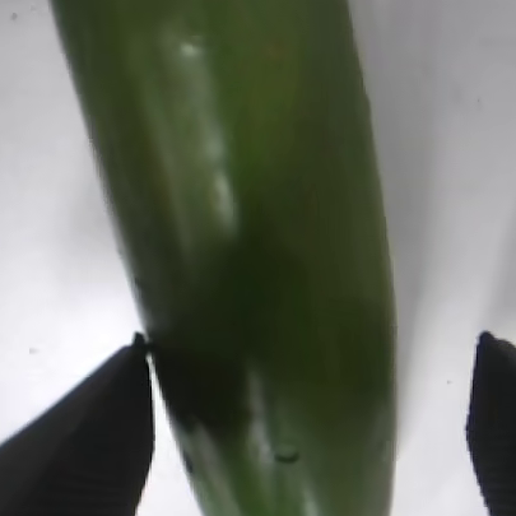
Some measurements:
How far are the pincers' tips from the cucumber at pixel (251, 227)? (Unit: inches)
Looks like 1.6 inches.
